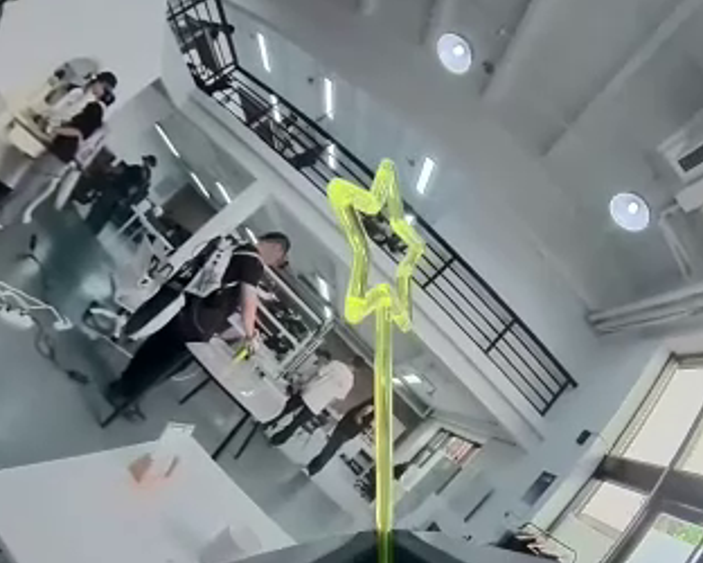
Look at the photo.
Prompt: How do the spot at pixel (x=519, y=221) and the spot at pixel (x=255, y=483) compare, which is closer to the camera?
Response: the spot at pixel (x=255, y=483)

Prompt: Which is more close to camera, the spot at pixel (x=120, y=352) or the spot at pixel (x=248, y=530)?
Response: the spot at pixel (x=248, y=530)

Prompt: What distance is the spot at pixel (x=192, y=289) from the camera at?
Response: around 210 centimeters

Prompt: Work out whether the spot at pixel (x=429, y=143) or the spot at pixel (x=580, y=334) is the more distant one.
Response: the spot at pixel (x=429, y=143)

